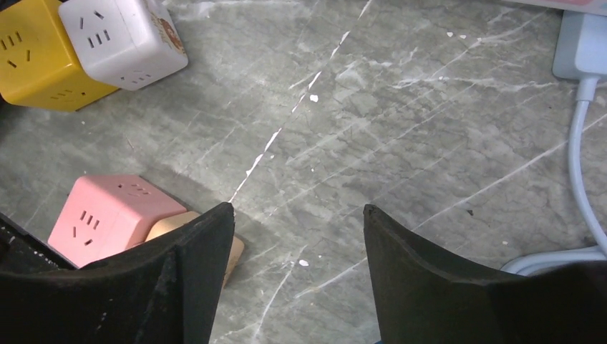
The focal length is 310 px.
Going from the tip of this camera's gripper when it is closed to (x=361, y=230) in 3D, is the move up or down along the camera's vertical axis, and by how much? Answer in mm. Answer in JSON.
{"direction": "down", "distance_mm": 33}

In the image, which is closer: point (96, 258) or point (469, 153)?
point (96, 258)

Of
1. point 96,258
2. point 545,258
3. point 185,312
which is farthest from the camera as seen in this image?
point 545,258

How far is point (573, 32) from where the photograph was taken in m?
0.228

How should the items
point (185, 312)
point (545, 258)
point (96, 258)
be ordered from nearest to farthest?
point (185, 312)
point (96, 258)
point (545, 258)

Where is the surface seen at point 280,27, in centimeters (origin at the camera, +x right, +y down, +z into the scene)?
(-2.4, -12.0, 26.0)

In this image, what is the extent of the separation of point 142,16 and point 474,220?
297 millimetres

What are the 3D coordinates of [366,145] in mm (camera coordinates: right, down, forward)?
(48, -21, 263)

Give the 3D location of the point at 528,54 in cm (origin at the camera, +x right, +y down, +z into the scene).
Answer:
(17.8, -9.4, 24.9)

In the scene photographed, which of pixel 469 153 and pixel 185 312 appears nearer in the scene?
pixel 185 312

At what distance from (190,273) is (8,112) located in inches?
12.34

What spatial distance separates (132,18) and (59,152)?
15.6cm

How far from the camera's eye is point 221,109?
0.268m

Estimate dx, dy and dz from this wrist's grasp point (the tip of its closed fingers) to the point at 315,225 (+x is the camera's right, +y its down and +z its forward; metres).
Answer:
(0.011, 0.029, 0.121)

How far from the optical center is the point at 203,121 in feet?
0.886

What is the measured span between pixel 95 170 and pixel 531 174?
380mm

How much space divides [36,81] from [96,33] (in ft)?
0.182

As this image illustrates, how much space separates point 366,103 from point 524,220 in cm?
16.5

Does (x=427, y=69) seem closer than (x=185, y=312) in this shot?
No

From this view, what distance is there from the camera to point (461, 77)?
254 millimetres

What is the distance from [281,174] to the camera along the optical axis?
0.883ft

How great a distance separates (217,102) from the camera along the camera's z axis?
0.880 feet

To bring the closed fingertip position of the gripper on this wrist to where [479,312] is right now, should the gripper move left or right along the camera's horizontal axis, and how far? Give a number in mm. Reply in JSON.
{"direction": "right", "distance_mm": 34}

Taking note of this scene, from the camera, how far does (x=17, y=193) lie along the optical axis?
28.7 centimetres

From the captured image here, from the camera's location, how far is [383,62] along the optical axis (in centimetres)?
25.7

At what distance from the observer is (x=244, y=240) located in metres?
0.276

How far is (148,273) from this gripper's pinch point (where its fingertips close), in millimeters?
84
